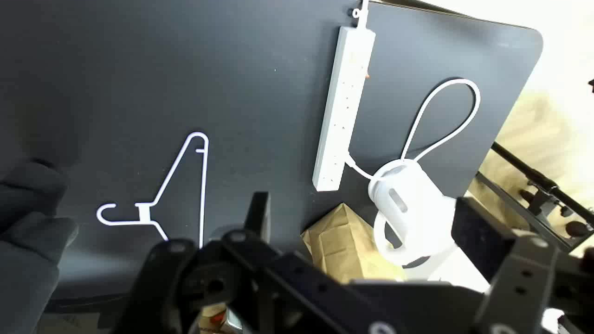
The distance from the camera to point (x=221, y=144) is 0.647 m.
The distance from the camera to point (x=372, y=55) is 0.621 m.
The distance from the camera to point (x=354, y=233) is 0.734 m.
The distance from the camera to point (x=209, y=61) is 0.556 m.
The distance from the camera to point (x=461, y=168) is 0.852 m.
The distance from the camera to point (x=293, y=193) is 0.759 m.
